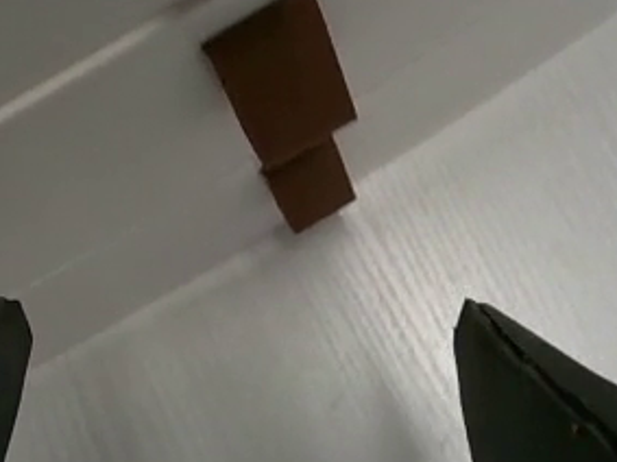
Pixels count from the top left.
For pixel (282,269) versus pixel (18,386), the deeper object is pixel (282,269).
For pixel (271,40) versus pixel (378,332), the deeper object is pixel (378,332).
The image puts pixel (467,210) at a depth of 26.9 cm.
